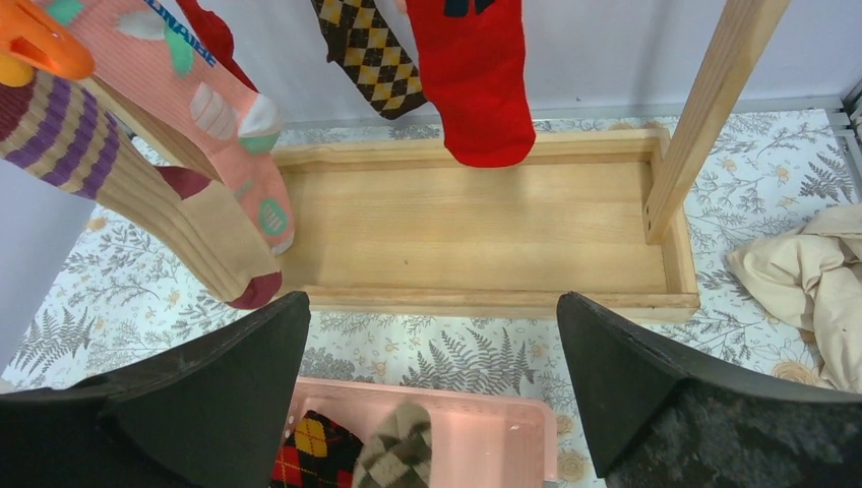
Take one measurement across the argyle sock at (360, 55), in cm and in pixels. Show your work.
Real size ≈ 7.4 cm
Edge pixels: (341, 68), (394, 35)
Apparent size = √((394 − 341)² + (68 − 35)²) = 62 px
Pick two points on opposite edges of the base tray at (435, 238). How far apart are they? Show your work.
Real size ≈ 49.1 cm
Edge pixels: (295, 242), (684, 224)
Apparent size = √((684 − 295)² + (242 − 224)²) = 389 px
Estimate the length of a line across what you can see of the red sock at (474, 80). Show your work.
Real size ≈ 7.7 cm
Edge pixels: (422, 86), (523, 76)
Apparent size = √((523 − 422)² + (86 − 76)²) = 101 px
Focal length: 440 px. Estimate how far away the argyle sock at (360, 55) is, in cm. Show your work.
Distance = focal length × real size ÷ apparent size = 440 × 7.4 ÷ 62 = 52.5 cm
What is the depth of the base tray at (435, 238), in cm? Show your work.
Distance = focal length × real size ÷ apparent size = 440 × 49.1 ÷ 389 = 55.5 cm
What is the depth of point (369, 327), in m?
0.547
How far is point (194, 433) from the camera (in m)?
0.081
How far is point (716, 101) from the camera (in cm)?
32.8
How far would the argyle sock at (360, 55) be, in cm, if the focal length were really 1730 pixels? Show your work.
Distance = focal length × real size ÷ apparent size = 1730 × 7.4 ÷ 62 = 206.5 cm
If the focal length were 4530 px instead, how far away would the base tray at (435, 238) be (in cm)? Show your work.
Distance = focal length × real size ÷ apparent size = 4530 × 49.1 ÷ 389 = 571.8 cm
